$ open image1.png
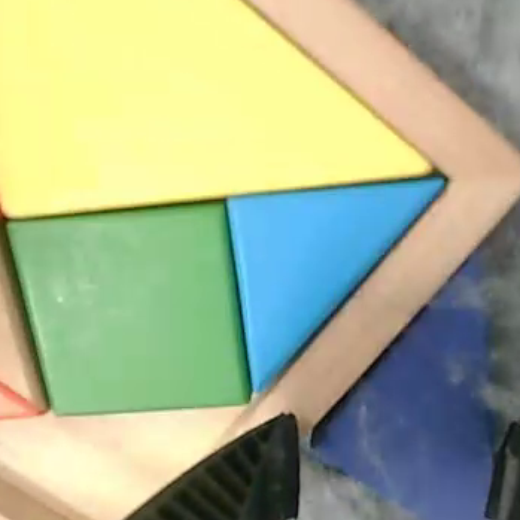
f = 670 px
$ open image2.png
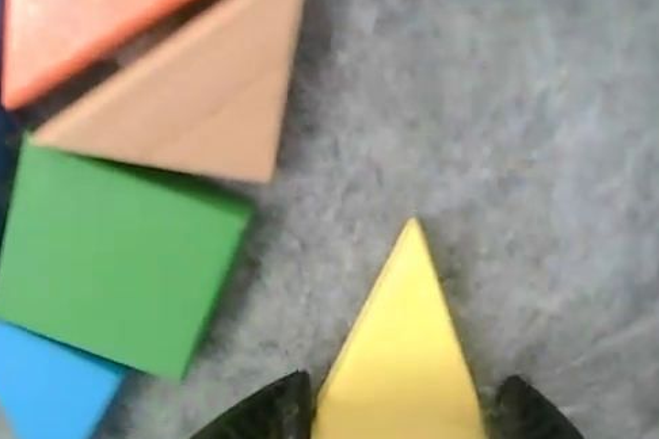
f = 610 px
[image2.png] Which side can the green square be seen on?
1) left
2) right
1) left
